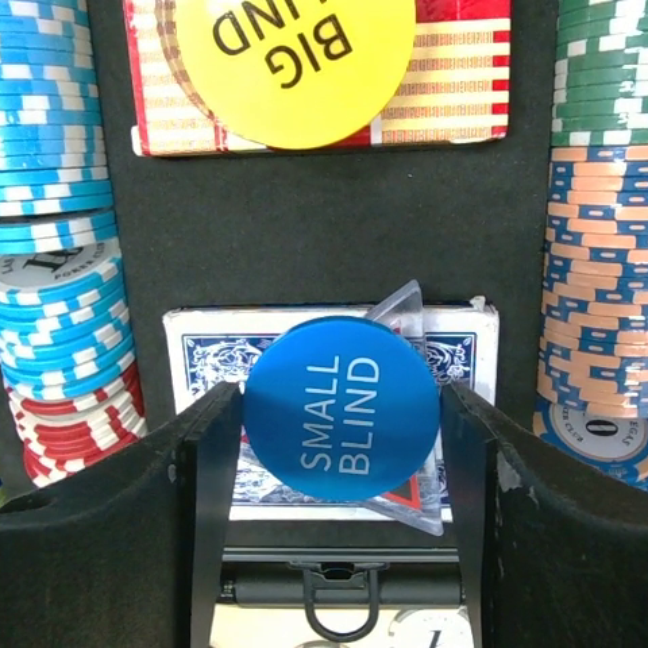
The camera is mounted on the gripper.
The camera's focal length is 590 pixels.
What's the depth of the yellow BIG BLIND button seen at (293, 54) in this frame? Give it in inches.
4.8
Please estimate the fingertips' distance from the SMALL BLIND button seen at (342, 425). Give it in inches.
0.3
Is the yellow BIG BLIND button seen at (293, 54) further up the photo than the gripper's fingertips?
yes
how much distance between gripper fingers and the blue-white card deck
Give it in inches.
1.5
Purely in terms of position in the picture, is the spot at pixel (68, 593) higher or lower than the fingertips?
lower
